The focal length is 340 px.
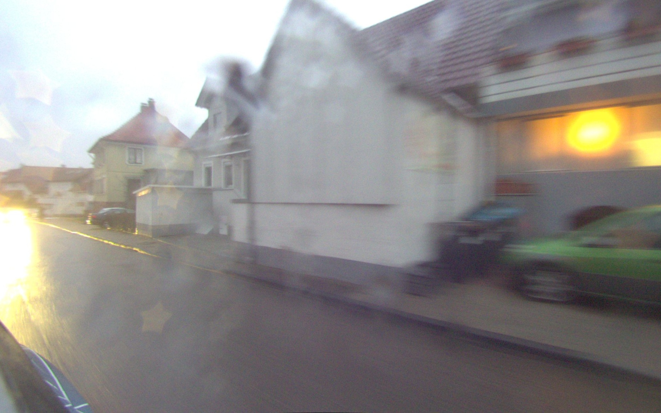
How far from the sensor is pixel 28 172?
7892cm

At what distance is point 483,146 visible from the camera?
8378 mm

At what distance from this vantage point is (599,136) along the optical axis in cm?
728

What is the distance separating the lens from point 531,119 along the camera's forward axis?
8.04m

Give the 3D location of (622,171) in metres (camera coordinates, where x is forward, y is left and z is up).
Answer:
(6.99, -6.05, 0.67)

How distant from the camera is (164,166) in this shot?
116 feet

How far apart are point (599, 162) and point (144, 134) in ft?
123

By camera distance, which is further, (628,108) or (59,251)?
(59,251)

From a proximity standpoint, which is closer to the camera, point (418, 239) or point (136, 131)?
point (418, 239)

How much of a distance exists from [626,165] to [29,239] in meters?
26.7

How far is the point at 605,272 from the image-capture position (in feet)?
14.7

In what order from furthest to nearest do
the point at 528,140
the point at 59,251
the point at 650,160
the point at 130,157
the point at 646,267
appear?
1. the point at 130,157
2. the point at 59,251
3. the point at 528,140
4. the point at 650,160
5. the point at 646,267

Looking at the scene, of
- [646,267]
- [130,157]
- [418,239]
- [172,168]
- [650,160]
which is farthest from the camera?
[172,168]

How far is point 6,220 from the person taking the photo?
33.3 meters

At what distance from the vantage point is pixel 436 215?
6.50 m

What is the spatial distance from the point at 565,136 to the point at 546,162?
67cm

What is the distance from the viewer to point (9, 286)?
719 centimetres

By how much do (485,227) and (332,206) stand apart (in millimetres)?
3149

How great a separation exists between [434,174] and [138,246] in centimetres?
1299

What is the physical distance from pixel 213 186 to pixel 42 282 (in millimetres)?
11717

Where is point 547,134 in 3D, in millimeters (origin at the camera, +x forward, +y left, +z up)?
(7914, -5112, 1590)

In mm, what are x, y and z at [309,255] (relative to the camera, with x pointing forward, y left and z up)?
(7138, 326, -1021)
